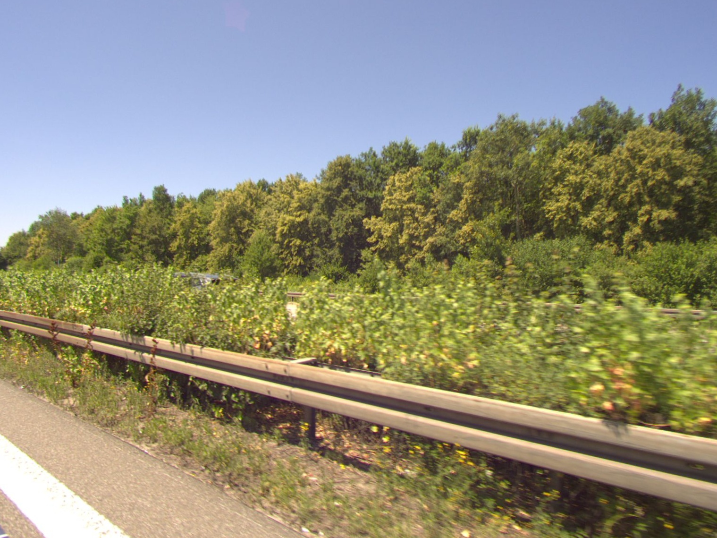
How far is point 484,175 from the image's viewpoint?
40668 millimetres

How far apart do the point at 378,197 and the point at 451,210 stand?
8.61m

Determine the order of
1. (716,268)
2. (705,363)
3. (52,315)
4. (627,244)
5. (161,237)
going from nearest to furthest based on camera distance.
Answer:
(705,363)
(52,315)
(716,268)
(627,244)
(161,237)

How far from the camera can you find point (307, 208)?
52.0 metres

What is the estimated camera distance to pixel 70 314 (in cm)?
727

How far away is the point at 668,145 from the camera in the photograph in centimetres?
3332

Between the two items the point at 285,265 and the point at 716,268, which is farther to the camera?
the point at 285,265

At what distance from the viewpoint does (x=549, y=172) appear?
138 ft

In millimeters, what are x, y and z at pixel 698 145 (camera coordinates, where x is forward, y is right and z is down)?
(34063, 23644, -8364)

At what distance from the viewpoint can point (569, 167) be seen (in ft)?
118

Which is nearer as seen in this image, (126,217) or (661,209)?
(661,209)

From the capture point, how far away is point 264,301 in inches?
251

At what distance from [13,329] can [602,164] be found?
3638 cm

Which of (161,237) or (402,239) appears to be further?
(161,237)

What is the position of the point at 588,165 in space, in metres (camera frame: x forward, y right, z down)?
(36.44, 17.29, -7.58)

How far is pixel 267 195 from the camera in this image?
6366cm

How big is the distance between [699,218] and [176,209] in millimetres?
66829

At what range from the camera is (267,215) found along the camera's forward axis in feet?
180

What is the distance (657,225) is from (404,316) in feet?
113

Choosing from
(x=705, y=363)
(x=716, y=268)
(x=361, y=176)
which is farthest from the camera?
(x=361, y=176)

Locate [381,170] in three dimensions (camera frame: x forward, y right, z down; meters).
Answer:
(48.55, 2.29, -9.88)

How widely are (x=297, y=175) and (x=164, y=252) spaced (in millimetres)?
27201

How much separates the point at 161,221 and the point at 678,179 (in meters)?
70.2
